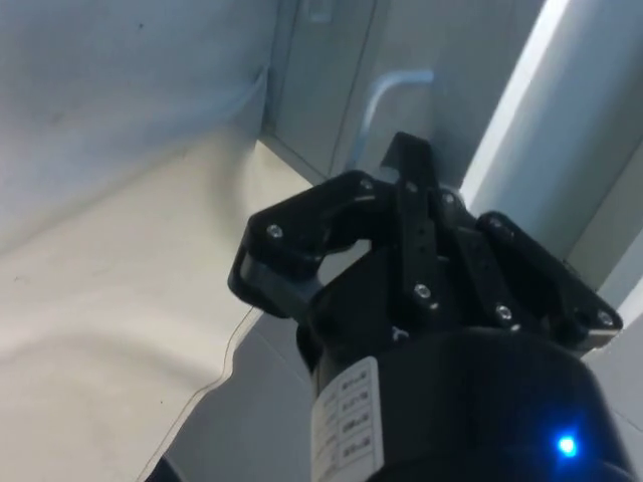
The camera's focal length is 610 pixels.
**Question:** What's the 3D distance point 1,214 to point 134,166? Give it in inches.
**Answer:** Roughly 4.0 in

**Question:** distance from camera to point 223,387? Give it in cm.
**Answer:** Roughly 153.3 cm

